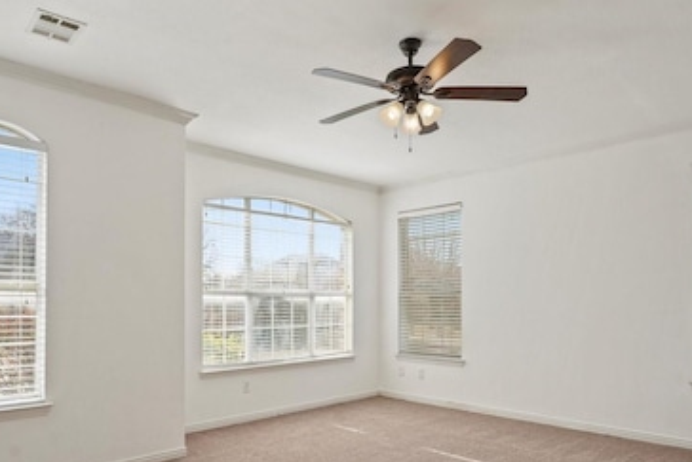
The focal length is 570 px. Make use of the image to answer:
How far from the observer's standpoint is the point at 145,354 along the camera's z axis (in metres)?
4.11

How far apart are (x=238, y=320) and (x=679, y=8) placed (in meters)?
4.25

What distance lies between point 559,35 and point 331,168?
3320 millimetres

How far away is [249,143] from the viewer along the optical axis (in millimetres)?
5432

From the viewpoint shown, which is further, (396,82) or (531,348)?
(531,348)

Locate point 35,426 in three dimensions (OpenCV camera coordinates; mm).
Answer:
(-2047, 1285, 3476)

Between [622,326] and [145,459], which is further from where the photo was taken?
[622,326]

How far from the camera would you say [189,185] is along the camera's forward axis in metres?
5.35

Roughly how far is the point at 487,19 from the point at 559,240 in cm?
310

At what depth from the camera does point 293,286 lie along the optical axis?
6231 mm

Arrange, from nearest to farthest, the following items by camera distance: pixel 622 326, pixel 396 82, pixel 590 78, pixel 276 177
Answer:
pixel 396 82, pixel 590 78, pixel 622 326, pixel 276 177

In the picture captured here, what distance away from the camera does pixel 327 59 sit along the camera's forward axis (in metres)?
3.61

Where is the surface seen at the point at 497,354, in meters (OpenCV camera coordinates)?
(1.60, 1.34, 6.03)

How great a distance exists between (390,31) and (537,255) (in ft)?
11.0

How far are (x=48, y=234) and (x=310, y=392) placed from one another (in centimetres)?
348

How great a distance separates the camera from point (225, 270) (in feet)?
18.3

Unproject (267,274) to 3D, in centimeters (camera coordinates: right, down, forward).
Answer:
(-85, 48, 596)

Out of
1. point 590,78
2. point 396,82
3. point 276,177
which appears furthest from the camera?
point 276,177

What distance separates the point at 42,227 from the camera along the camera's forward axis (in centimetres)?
369

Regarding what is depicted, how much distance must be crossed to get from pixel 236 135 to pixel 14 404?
2.88 m

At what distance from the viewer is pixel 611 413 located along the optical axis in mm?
5136

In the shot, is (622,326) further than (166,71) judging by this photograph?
Yes

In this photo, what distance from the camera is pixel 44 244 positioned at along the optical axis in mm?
3670
